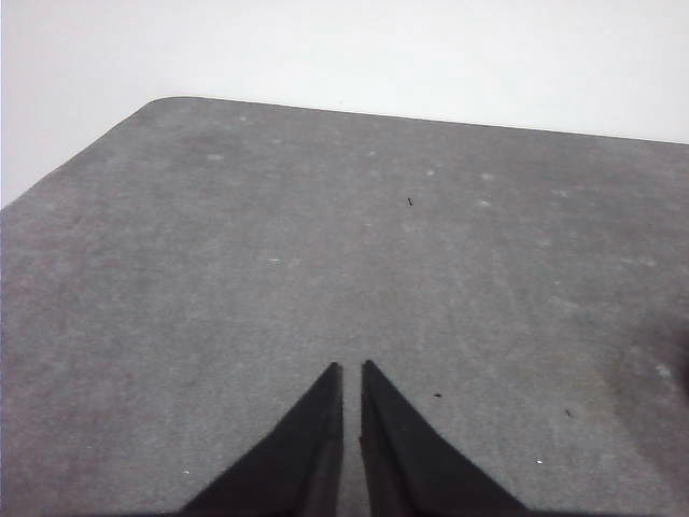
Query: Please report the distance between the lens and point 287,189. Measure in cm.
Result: Depth: 48.4 cm.
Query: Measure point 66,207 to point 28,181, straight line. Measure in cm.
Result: Just about 42.2 cm.
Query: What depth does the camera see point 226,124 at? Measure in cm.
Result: About 63.0 cm from the camera.
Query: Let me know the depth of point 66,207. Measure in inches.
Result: Roughly 16.5 in from the viewpoint.
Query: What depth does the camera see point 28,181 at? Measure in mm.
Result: 749 mm from the camera.
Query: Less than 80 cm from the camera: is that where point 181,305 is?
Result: yes
